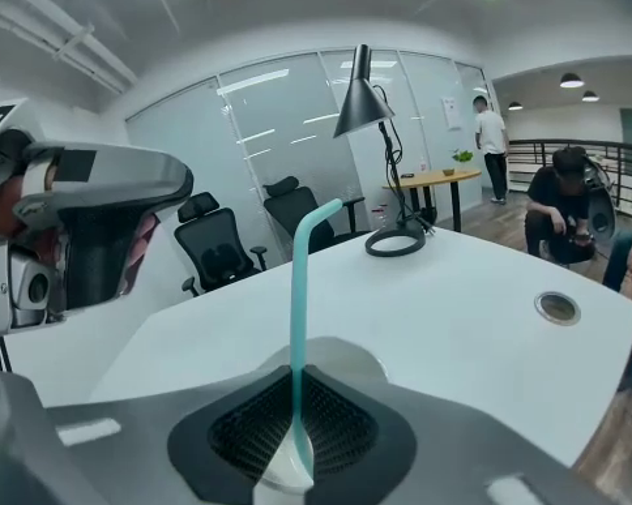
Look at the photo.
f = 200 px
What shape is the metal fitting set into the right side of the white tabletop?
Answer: The metal fitting is round.
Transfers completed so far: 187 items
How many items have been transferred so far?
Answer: 187 items
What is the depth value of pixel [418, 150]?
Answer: Looks like 2.236 meters.
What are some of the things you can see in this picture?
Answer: office chairs, tables, people, glass panels, ceiling lights
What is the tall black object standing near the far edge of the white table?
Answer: a desk lamp
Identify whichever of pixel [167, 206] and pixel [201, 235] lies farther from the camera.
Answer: pixel [201, 235]
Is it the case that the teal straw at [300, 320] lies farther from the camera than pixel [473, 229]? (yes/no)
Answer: No.
